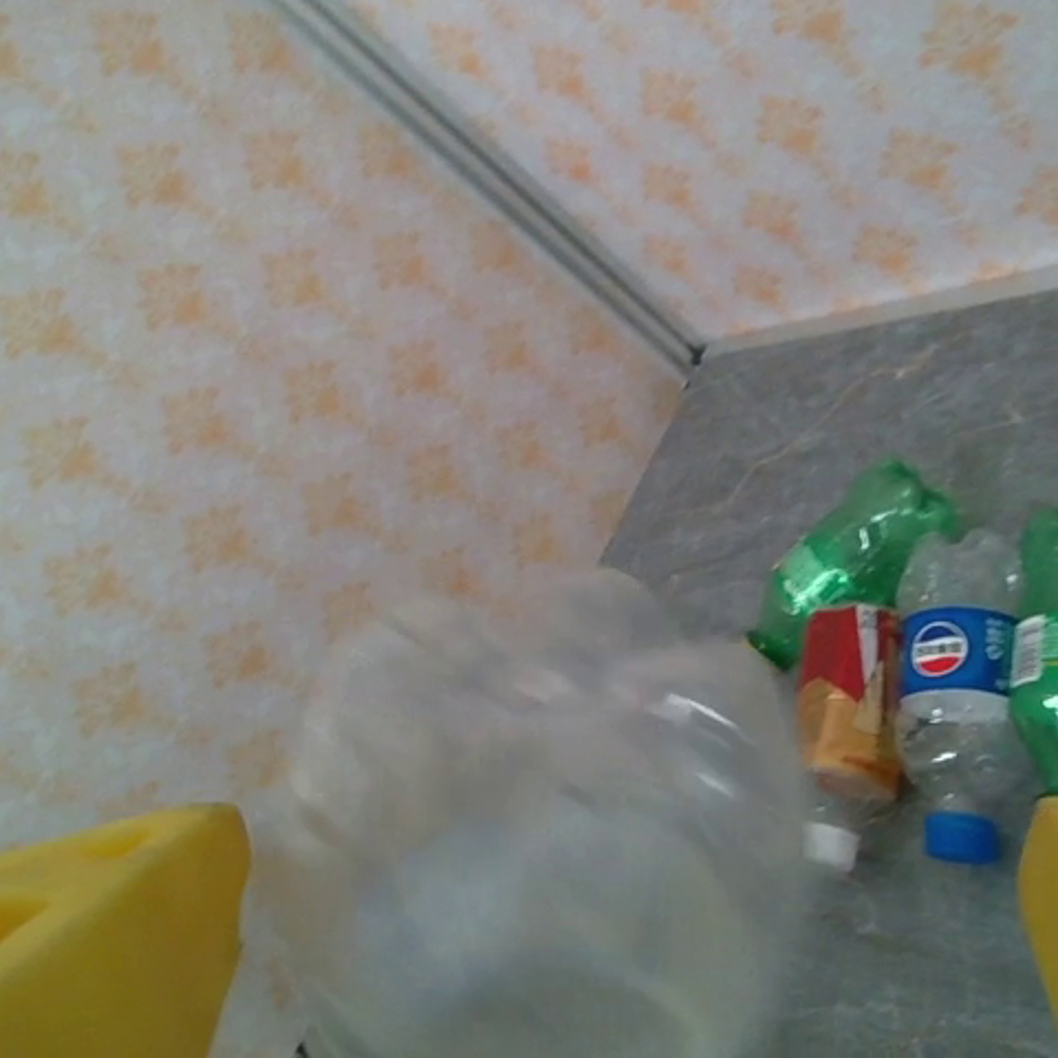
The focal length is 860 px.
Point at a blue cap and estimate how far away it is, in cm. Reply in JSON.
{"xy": [957, 836], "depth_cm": 37.8}
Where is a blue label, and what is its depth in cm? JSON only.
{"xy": [957, 644], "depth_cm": 40.3}
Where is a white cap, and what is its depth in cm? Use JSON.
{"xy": [834, 847], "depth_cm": 41.9}
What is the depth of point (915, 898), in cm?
41.1
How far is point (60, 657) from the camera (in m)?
0.617
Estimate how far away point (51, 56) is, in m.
0.606
